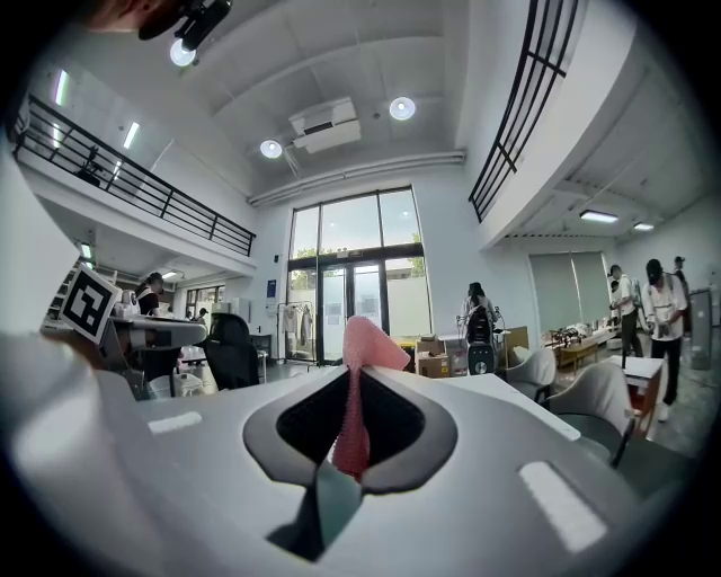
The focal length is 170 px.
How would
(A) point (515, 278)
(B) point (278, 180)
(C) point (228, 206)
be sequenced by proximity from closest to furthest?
1. (A) point (515, 278)
2. (C) point (228, 206)
3. (B) point (278, 180)

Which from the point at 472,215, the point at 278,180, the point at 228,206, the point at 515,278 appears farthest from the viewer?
the point at 278,180

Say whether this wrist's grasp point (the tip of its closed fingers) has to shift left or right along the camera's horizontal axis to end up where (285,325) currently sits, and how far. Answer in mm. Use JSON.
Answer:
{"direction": "left", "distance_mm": 1622}

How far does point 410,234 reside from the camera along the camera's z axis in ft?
12.172

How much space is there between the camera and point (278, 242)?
4307 millimetres

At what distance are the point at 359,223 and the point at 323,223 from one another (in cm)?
101.3

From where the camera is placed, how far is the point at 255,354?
79.4cm

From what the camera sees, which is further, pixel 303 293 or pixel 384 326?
pixel 303 293

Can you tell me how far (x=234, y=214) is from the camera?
3.931 meters

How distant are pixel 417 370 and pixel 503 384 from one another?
2.010m

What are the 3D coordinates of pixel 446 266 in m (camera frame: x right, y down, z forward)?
(1.765, -0.352, 3.134)

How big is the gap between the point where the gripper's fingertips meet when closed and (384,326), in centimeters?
352.7

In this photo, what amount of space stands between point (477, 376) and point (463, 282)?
2.698 meters

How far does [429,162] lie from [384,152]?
47.08 inches

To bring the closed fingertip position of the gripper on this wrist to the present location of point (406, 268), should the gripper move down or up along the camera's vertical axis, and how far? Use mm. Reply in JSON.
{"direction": "up", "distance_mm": 391}

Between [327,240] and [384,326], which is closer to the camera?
[384,326]

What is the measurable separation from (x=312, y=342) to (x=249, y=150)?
5375 millimetres

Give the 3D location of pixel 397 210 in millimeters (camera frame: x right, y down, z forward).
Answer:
(977, -1807, 3919)

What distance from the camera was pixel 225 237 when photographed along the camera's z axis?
12.163 feet

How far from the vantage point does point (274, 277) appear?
412.4 centimetres

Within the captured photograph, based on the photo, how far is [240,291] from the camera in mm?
4364

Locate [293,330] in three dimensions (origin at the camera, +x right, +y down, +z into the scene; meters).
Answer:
(-1.429, 1.046, 3.659)

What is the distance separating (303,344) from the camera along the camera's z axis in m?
3.270

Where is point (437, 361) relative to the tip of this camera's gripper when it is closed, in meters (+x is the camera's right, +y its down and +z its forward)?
(1.193, 1.077, 2.151)

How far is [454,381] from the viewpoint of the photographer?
0.758 meters

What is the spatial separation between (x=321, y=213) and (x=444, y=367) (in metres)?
4.511

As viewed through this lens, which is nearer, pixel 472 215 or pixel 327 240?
pixel 472 215
